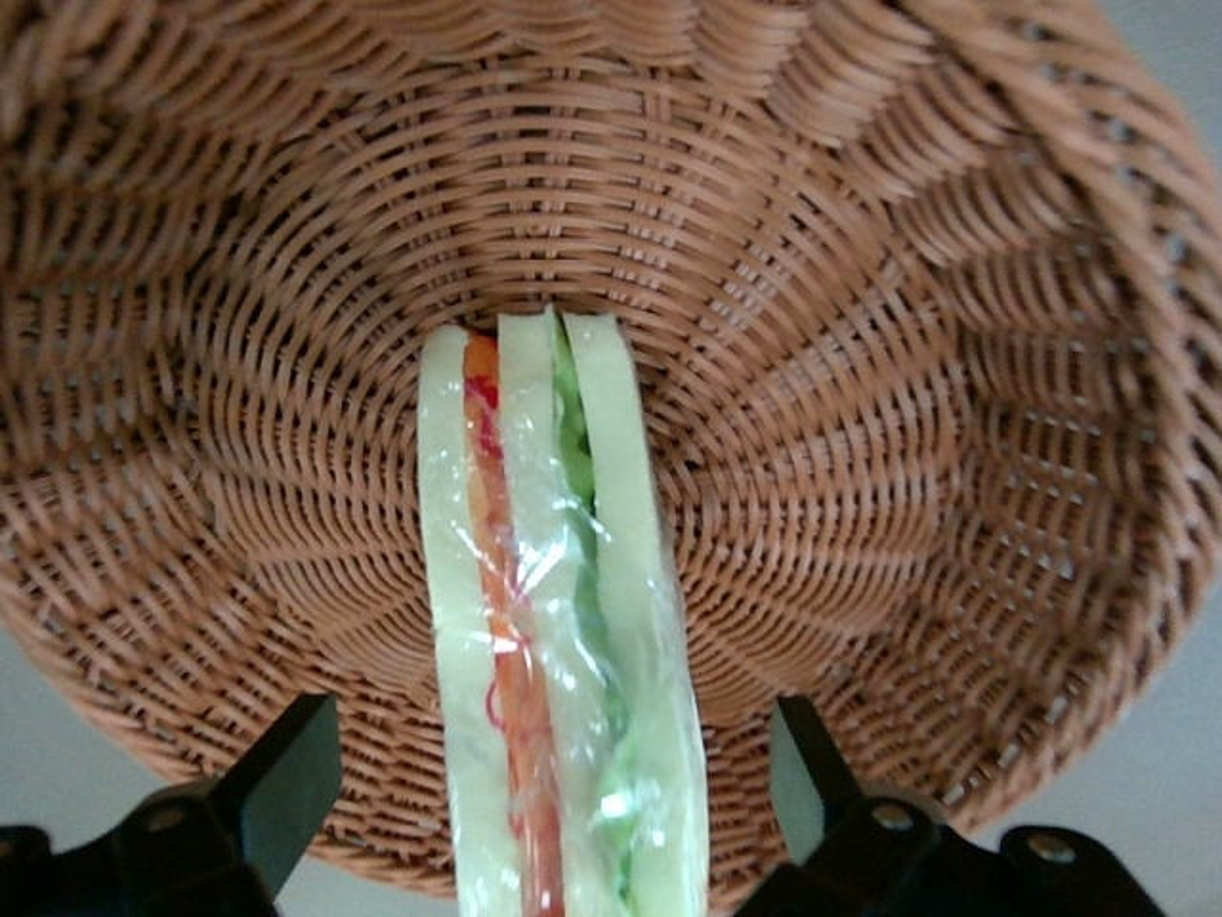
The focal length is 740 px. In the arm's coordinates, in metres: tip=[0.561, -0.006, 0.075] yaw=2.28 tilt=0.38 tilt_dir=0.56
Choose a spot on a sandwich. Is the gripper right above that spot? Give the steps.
Sandwich: pixel (552, 648)
Going straight down, the gripper lands at: (561, 705)
Gap right in the picture ≈ 0.000 m
Gap up in the picture ≈ 0.021 m
Picture right, in the arm's axes = (cos(yaw), sin(yaw)) = (cos(2.28), sin(2.28)) = (-0.651, 0.759)
Picture up, in the arm's axes = (-sin(yaw), cos(yaw)) = (-0.759, -0.651)
Move = gap right * picture right + gap up * picture up = 0.000 * (-0.651, 0.759) + 0.021 * (-0.759, -0.651) = (-0.016, -0.014) m
Target = tip + move = (0.561, -0.006) + (-0.016, -0.014) = (0.545, -0.020) m
Distance to move = sqrt((-0.016)^2 + (-0.014)^2) = 0.021 m
Lined up (within 0.02 m)? 0.021 >= 0.02, so no
